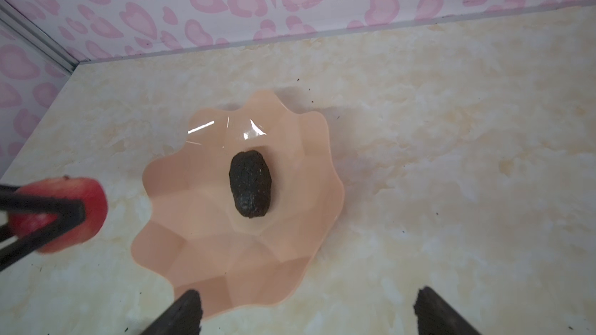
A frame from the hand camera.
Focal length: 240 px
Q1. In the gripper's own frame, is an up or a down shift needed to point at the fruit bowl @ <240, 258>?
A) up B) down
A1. B)

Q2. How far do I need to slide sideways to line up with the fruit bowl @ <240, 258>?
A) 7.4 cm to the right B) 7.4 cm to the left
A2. B)

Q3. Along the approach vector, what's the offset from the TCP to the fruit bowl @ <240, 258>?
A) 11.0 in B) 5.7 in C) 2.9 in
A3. B)

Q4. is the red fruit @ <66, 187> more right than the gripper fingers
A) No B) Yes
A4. A)

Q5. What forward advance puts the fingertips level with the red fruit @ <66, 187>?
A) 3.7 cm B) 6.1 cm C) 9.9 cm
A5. C)

